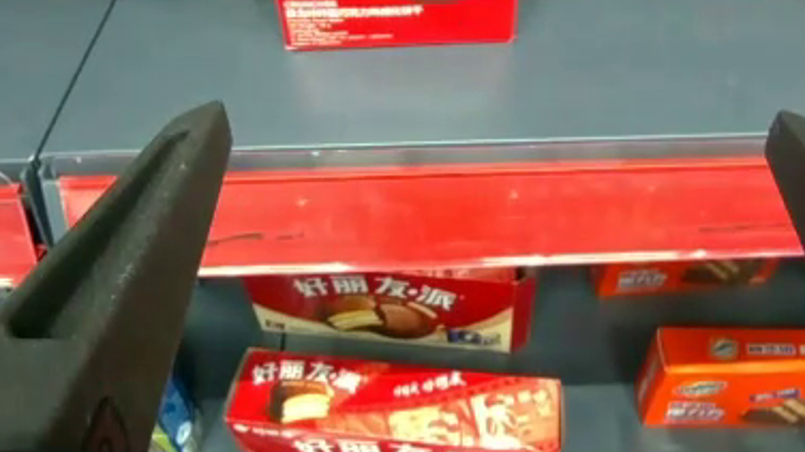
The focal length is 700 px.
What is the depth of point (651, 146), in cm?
24.7
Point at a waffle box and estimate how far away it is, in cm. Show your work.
Pixel: (422, 431)
Endpoints: (227, 412), (559, 446)
Span in pixels = sqrt((559 - 227)**2 + (446 - 412)**2) = 334 px
True span ~ 22.6 cm
Distance from the camera = focal length * true span / span in pixels = 700 * 22.6 / 334 = 47.4 cm
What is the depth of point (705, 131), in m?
0.250
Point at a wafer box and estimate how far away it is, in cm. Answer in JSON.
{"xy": [750, 378], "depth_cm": 52.4}
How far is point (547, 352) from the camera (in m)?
0.608
